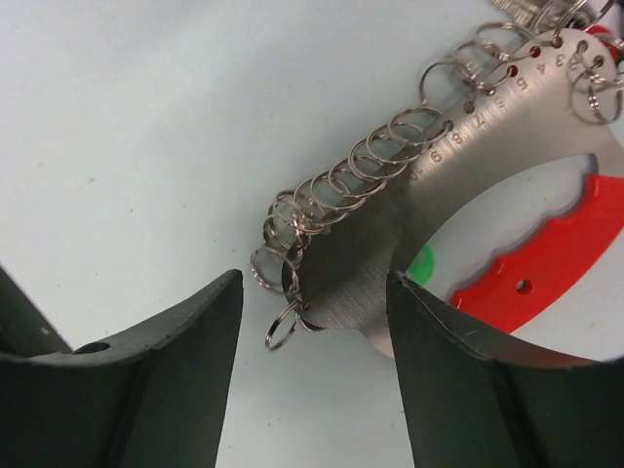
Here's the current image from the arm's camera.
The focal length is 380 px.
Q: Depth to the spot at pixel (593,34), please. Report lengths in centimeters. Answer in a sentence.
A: Along the camera's viewing axis, the spot at pixel (593,34) is 14.6 centimeters out.
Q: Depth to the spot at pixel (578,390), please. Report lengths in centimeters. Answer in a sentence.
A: Along the camera's viewing axis, the spot at pixel (578,390) is 4.4 centimeters out.
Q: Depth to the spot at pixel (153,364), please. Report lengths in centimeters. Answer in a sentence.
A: Along the camera's viewing axis, the spot at pixel (153,364) is 6.9 centimeters out.
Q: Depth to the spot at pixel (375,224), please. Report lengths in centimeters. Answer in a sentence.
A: Along the camera's viewing axis, the spot at pixel (375,224) is 15.8 centimeters out.
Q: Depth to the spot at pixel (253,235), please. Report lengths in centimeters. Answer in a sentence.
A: Along the camera's viewing axis, the spot at pixel (253,235) is 16.1 centimeters out.
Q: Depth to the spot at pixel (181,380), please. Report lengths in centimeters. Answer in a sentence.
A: Along the camera's viewing axis, the spot at pixel (181,380) is 8.3 centimeters out.
